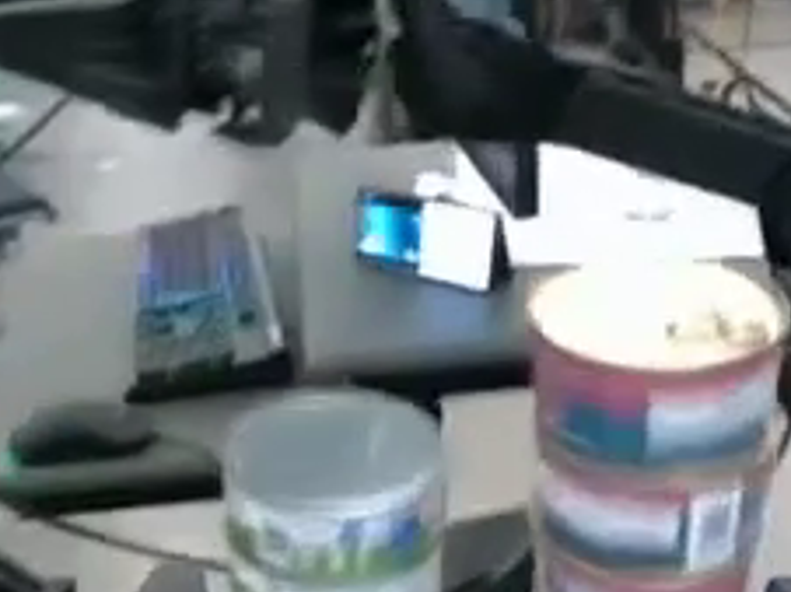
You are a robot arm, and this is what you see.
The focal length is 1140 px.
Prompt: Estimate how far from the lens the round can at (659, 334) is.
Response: 37.3 cm

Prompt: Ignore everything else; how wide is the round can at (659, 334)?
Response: 7.9 cm

